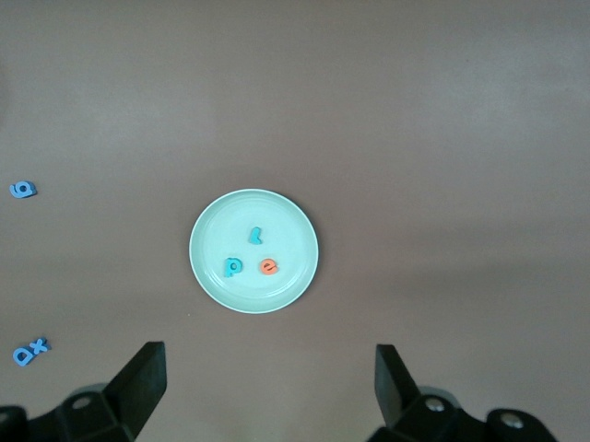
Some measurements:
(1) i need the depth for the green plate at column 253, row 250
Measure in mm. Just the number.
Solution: 570
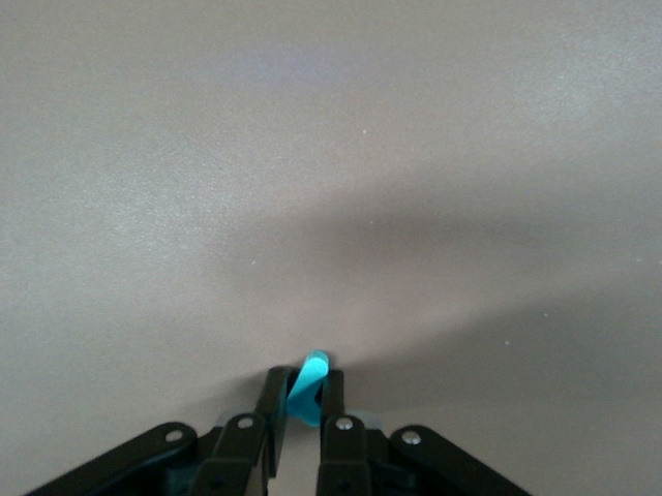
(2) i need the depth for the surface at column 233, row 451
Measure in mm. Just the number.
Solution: 105
